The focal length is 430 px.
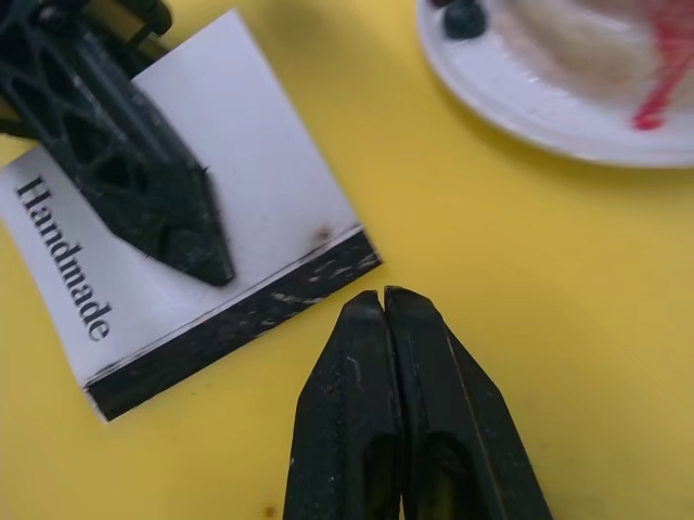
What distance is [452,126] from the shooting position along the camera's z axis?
13.2 centimetres

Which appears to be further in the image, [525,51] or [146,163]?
[525,51]

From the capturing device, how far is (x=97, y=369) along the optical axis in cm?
10.8

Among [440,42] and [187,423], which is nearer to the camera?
[187,423]

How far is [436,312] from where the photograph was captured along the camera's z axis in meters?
0.081

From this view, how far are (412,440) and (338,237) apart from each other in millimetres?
59

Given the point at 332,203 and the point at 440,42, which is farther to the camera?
the point at 440,42

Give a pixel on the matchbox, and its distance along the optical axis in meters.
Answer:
(139, 306), 0.110 meters

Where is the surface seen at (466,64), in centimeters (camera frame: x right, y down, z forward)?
(3.6, -5.8, 12.7)

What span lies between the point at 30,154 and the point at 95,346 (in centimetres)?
5.7

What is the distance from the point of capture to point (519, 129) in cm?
11.8

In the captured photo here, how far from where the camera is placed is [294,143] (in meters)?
0.110

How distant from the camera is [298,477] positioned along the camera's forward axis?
0.186 feet

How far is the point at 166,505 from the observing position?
0.097 meters

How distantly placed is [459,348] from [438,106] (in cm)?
8.9

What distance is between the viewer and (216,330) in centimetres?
10.8

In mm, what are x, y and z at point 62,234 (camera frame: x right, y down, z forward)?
(-77, -6, 113)

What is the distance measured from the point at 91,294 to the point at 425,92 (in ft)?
0.383
